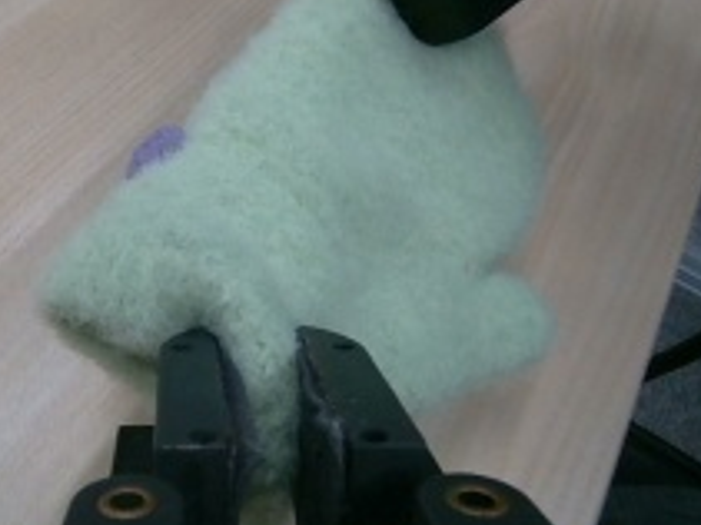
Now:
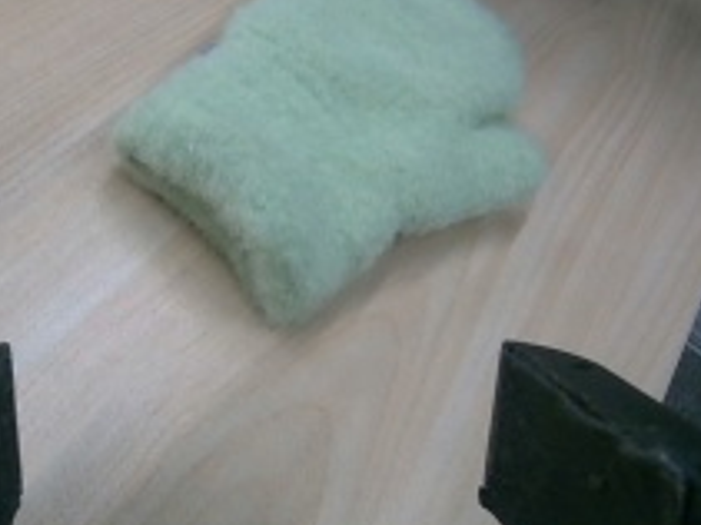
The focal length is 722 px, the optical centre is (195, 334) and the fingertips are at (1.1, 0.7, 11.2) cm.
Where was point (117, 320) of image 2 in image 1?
[67, 418]
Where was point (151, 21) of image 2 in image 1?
[82, 96]
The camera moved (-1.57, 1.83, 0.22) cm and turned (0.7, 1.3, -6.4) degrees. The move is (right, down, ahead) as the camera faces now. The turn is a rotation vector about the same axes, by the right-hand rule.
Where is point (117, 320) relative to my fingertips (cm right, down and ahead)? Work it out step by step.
Same point in image 1: (67, 418)
Lens distortion: small
Corrected for the turn = (67, 418) rotated by (-0.7, -1.3, 6.4) degrees = (41, 412)
Shift in y = 412 − 320 = 92 px
Pixels from centre = 412 − 334 = 78 px
Depth = (focal length × move down − pixels from centre × move ahead) / shift = (722 × 1.83 − 78 × 0.22) / 92 = (1321.26 − 17.16) / 92 = 1304.1 / 92 = 14.2 cm
Right of the camera = (x − centre x) × depth / focal length = (117 − 195) × 14.2 / 722 = -1.5 cm
Down from the camera = (y − centre y) × depth / focal length = (320 − 334) × 14.2 / 722 = -0.3 cm
Offset = (right, down, depth) − fingertips = (-1.5, -0.3, 14.2) − (1.1, 0.7, 11.2) = (-2.6, -1.0, 3.0) cm
If I closed now, would that point be between the fingertips? no
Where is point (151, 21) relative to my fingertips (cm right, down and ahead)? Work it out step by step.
Same point in image 1: (82, 96)
Lens distortion: small
Corrected for the turn = (82, 96) rotated by (-0.7, -1.3, 6.4) degrees = (92, 93)
Shift in y = 93 − 21 = 72 px
Pixels from centre = 93 − 334 = -241 px
Depth = (focal length × move down − pixels from centre × move ahead) / shift = (722 × 1.83 − (-241) × 0.22) / 72 = (1321.26 − (-53.02)) / 72 = 1374.28 / 72 = 19.1 cm
Right of the camera = (x − centre x) × depth / focal length = (151 − 195) × 19.1 / 722 = -1.2 cm
Down from the camera = (y − centre y) × depth / focal length = (21 − 334) × 19.1 / 722 = -8.3 cm
Offset = (right, down, depth) − fingertips = (-1.2, -8.3, 19.1) − (1.1, 0.7, 11.2) = (-2.3, -9.0, 7.9) cm
If I closed now, would that point be between the fingertips? no
